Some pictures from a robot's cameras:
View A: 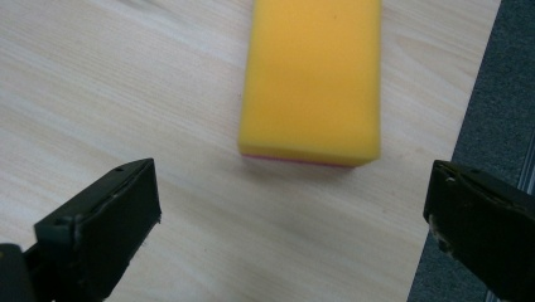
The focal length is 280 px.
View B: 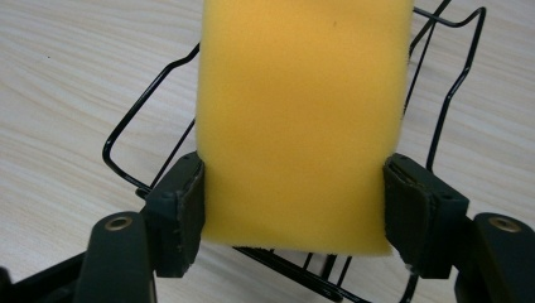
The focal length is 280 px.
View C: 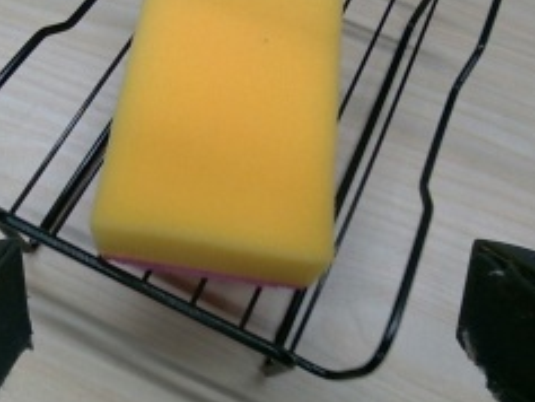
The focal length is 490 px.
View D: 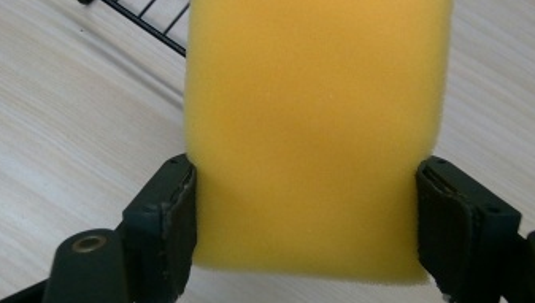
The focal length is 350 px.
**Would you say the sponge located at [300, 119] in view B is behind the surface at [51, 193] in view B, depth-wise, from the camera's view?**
no

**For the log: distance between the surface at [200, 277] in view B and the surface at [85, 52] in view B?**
~194 mm

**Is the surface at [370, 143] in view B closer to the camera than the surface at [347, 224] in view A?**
yes

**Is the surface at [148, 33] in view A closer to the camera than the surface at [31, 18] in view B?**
yes

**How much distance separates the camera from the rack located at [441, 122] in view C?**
~235 mm

